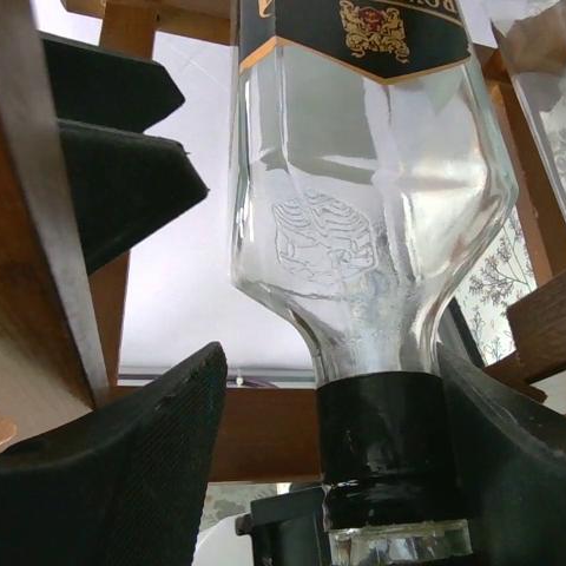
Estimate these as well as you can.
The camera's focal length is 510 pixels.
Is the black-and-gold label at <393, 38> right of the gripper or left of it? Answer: I'm going with right.
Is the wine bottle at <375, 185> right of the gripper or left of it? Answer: I'm going with right.
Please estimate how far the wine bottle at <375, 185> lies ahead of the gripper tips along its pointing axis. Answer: Approximately 0.6 cm.
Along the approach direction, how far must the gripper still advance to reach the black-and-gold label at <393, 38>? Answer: About 4.3 cm.
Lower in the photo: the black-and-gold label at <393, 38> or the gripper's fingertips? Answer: The gripper's fingertips are lower in the photo.
